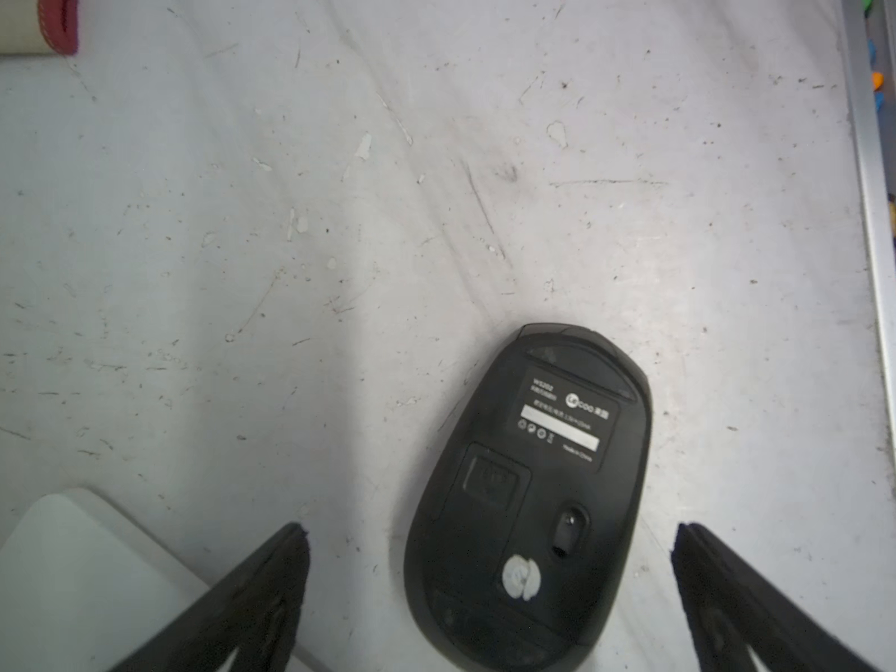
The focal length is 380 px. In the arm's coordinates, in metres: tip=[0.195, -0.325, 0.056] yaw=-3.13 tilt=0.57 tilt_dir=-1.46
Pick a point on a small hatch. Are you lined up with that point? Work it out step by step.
Small hatch: at (491, 480)
Going straight down, the gripper lands at: (501, 525)
Error right in the image: about -0.004 m
Error up in the image: about 0.011 m
Image right, in the arm's axes = (cos(yaw), sin(yaw)) = (cos(-3.13), sin(-3.13)) = (-1.000, -0.012)
Image up, in the arm's axes = (-sin(yaw), cos(yaw)) = (0.012, -1.000)
Move = error right * image right + error up * image up = -0.004 * (-1.000, -0.012) + 0.011 * (0.012, -1.000) = (0.004, -0.011) m
Target = tip + move = (0.195, -0.325) + (0.004, -0.011) = (0.199, -0.336) m
Distance to move = sqrt(0.004^2 + (-0.011)^2) = 0.012 m
Lined up (within 0.02 m)? 0.012 < 0.02, so yes
